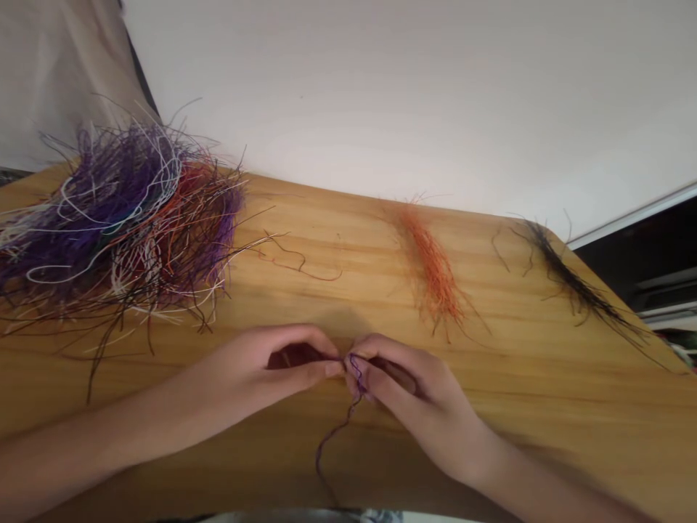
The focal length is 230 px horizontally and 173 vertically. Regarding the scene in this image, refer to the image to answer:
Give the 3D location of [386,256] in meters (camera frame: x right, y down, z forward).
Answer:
(0.052, -0.009, 0.328)

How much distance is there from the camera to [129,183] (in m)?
0.23

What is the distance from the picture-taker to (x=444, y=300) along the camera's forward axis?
291 mm

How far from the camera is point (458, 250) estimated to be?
0.38 metres

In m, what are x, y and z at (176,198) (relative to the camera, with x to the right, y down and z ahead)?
(-0.199, -0.096, 0.244)

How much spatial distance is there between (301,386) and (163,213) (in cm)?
26.0

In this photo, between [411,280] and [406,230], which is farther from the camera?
[406,230]

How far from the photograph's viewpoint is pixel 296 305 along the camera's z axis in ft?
0.76

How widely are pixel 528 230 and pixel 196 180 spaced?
1.837 ft

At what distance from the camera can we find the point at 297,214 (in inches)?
13.33

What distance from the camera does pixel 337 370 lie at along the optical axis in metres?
0.16

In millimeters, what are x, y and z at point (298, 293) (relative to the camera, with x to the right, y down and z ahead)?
(-55, 46, 243)

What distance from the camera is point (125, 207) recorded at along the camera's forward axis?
0.654 ft

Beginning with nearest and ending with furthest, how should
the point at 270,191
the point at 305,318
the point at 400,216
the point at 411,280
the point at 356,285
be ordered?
the point at 305,318 → the point at 356,285 → the point at 411,280 → the point at 270,191 → the point at 400,216

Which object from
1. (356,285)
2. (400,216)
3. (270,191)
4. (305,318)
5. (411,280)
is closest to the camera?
(305,318)

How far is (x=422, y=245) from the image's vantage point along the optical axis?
339mm

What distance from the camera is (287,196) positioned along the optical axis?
0.36 metres

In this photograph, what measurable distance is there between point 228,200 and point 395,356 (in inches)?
12.22

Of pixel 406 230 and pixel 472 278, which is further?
pixel 406 230

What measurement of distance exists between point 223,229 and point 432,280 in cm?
27.0

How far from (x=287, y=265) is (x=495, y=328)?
0.26 meters

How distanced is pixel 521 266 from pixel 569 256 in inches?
4.33
